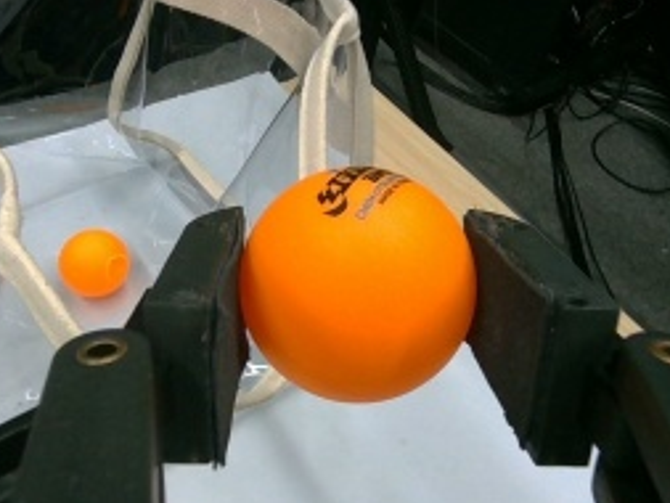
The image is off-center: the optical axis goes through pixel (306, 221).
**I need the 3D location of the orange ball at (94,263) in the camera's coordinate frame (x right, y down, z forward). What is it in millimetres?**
(-121, 24, 328)

